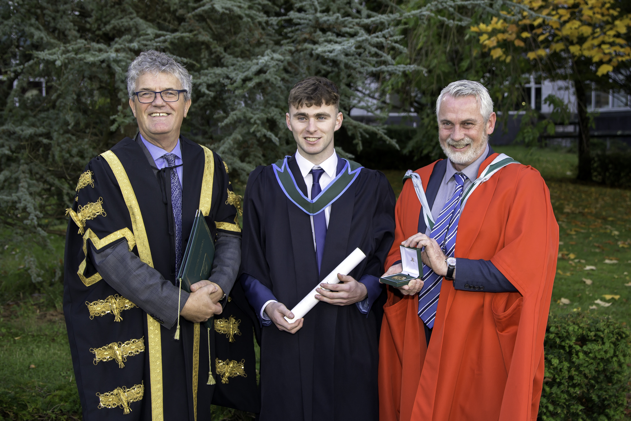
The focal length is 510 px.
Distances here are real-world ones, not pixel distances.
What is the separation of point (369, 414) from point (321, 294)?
2.48 ft

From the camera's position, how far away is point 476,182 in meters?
2.57

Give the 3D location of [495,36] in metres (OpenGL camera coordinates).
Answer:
(2.36, 2.28, -6.70)

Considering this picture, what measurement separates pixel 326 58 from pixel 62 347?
3917mm

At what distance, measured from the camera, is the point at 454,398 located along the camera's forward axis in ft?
8.39

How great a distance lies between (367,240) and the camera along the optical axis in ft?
8.86

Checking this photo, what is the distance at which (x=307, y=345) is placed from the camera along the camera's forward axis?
2.59 metres

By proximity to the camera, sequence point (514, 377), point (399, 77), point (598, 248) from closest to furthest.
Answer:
point (514, 377) < point (399, 77) < point (598, 248)

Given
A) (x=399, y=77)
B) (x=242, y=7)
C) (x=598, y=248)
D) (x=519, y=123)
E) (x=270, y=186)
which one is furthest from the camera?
(x=519, y=123)

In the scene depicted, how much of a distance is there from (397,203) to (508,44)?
530 cm

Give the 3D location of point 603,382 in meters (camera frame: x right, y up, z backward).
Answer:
(1.83, -1.09, -3.24)

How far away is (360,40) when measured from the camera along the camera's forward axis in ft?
15.6

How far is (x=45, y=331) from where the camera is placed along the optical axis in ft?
17.2

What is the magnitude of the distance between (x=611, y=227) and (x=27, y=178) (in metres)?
10.00

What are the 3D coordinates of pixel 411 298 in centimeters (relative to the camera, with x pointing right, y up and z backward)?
(52, -48, -277)

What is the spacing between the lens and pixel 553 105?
24.0 feet

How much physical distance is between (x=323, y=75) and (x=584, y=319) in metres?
3.67

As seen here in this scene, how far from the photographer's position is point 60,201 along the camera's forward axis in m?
5.78

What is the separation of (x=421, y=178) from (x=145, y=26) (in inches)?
130

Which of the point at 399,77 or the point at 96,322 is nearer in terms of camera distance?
the point at 96,322

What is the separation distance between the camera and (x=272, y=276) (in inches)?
104

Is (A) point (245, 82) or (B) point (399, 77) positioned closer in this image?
(A) point (245, 82)

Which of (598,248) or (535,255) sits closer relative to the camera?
(535,255)
